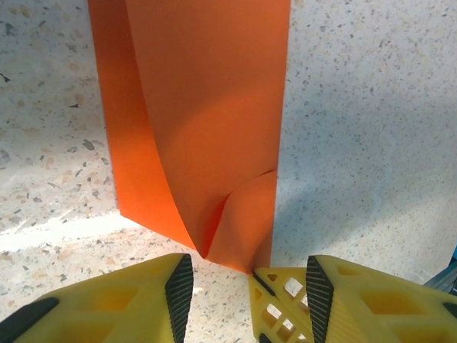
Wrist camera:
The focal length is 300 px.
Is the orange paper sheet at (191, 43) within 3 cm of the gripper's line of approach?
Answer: No.
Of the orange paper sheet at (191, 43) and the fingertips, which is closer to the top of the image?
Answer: The orange paper sheet at (191, 43).
